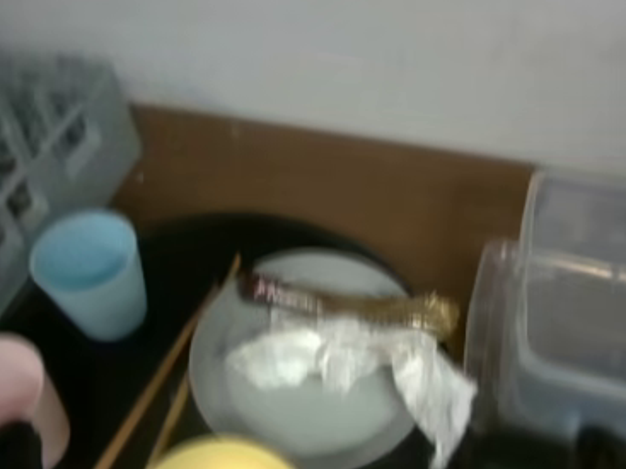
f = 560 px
Could you tell me the width of the light-blue cup?
a) 10 centimetres
b) 5 centimetres
=> a
